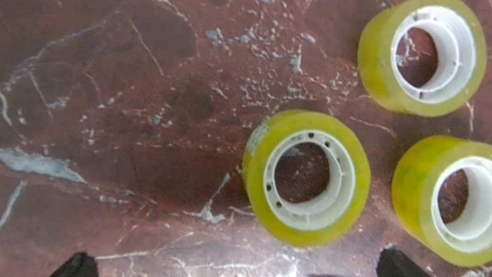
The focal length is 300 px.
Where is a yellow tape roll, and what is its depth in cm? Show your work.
Position in the image: (439, 14)
Opposite edges: (399, 5), (448, 113)
Size in the image = sqrt((448 - 399)^2 + (113 - 5)^2) = 119 px
True size: about 4.4 cm
Distance from the camera = focal length * true size / size in the image = 300 * 4.4 / 119 = 11.1 cm
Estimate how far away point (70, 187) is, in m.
0.122
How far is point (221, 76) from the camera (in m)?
0.126
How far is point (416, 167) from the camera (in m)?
0.125
